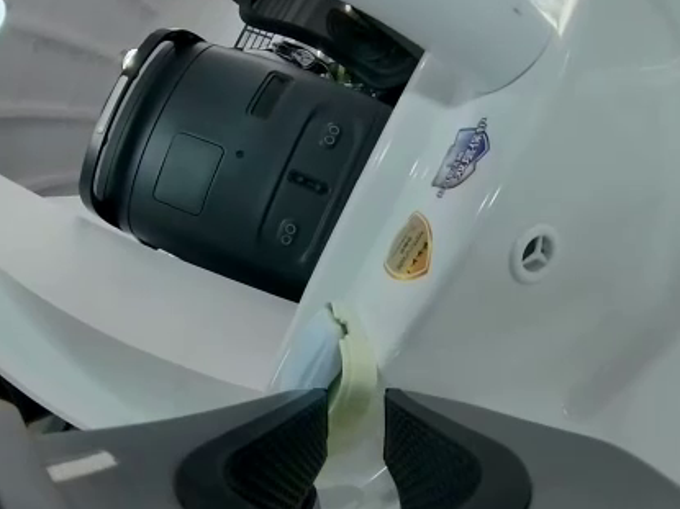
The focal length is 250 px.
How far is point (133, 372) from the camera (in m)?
0.250
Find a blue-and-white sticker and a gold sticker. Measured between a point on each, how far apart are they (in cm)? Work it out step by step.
Blue-and-white sticker: at (464, 162), depth: about 11.1 cm
Gold sticker: at (408, 246), depth: about 13.4 cm
Gap across the image: about 4.7 cm
Depth gap = 13.4 - 11.1 = 2.3 cm
Total distance = sqrt(gap across the image^2 + depth gap^2) = sqrt(4.7^2 + 2.3^2) = 5.2 cm
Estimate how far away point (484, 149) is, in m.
0.099
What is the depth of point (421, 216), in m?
0.132
